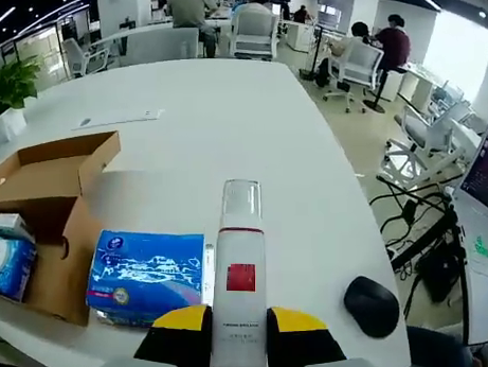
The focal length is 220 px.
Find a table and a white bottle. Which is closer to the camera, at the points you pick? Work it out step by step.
Table: pixel (214, 119), depth ≈ 52.3 cm
White bottle: pixel (240, 273), depth ≈ 10.4 cm
Compare the depths: 10.4 < 52.3
Answer: white bottle
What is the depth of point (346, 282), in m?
0.280
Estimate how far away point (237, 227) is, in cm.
11.8
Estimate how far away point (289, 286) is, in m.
0.279
